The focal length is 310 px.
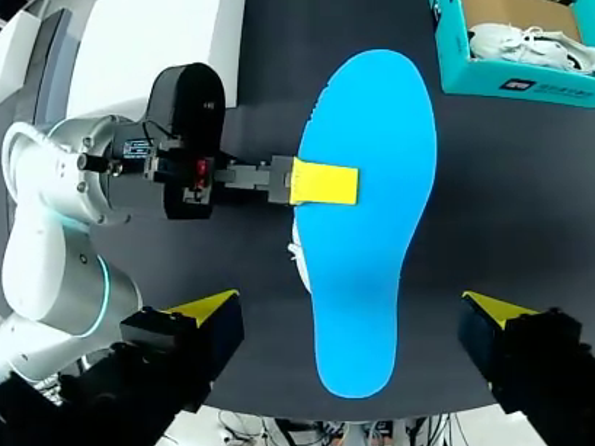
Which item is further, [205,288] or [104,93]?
[205,288]

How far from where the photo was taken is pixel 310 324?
1.850ft

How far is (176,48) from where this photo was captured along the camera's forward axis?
1.396ft

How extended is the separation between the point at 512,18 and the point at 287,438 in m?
1.422

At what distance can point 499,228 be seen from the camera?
1.569ft

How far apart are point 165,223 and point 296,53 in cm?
43.6

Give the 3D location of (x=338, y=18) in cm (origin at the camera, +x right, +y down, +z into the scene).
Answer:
(6.6, -40.2, 50.2)

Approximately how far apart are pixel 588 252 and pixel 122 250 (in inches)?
41.57

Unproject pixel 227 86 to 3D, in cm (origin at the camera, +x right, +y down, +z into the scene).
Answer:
(-13.4, -24.1, 50.5)

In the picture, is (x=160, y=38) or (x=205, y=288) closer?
(x=160, y=38)

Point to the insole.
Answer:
[367, 212]

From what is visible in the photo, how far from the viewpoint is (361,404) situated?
22.09 inches

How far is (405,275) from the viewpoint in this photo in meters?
0.522

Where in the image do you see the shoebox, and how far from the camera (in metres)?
(528,83), 0.363 metres

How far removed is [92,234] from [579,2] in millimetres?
1335

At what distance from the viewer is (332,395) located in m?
0.572

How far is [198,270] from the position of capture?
0.603 metres

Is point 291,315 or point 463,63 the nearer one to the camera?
point 463,63

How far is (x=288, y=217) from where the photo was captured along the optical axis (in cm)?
55.4
